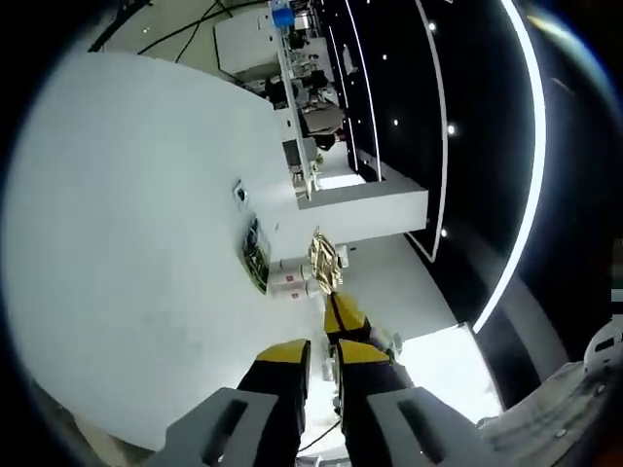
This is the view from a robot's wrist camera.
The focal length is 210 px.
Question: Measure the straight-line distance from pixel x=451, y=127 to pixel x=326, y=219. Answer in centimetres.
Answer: about 219.7cm

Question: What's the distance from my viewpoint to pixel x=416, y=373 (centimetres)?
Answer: about 200.9cm

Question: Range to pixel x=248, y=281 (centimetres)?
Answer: about 34.6cm

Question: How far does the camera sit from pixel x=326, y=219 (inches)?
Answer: about 116.2in

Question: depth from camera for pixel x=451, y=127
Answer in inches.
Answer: about 74.7in

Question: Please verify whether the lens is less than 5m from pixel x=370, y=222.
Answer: yes

